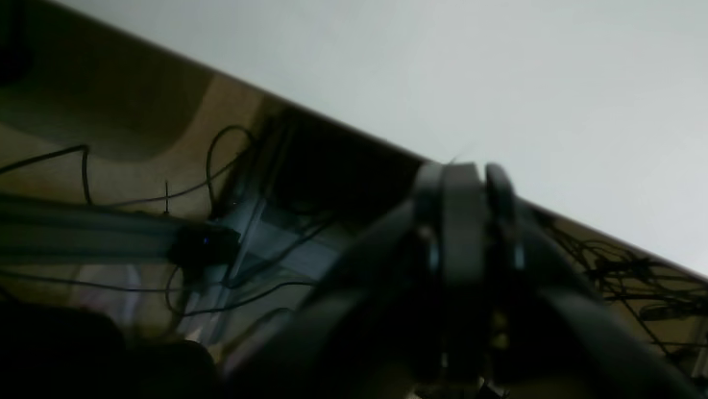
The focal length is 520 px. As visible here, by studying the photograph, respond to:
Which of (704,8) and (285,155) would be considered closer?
(704,8)

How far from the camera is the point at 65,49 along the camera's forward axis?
1100 mm

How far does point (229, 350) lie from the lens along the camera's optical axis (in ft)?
3.098

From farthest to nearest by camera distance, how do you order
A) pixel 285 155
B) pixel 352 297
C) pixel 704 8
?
pixel 285 155 > pixel 704 8 > pixel 352 297

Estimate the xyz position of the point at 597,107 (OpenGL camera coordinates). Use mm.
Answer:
(88, 34, -180)

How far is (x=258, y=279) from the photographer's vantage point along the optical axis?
0.925 m

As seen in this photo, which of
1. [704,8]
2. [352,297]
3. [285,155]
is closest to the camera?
[352,297]

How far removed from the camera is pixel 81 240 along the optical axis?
609 mm

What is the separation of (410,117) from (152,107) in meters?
0.936

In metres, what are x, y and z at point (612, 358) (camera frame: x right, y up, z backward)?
(0.033, -0.021, -0.062)

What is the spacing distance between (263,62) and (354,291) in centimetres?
14.9

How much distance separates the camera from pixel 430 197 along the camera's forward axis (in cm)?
10.4

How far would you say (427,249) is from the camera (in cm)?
9.3

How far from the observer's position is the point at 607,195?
0.572 feet

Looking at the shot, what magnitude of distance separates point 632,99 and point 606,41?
0.078ft

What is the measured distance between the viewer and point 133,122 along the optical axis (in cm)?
104.6

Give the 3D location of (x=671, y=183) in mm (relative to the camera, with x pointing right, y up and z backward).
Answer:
(113, 6, -169)

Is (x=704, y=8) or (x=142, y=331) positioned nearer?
(x=704, y=8)

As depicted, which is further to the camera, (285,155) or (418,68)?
(285,155)

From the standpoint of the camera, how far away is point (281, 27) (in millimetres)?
212

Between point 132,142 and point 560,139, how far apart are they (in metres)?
0.976

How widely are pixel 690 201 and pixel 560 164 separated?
0.048 meters
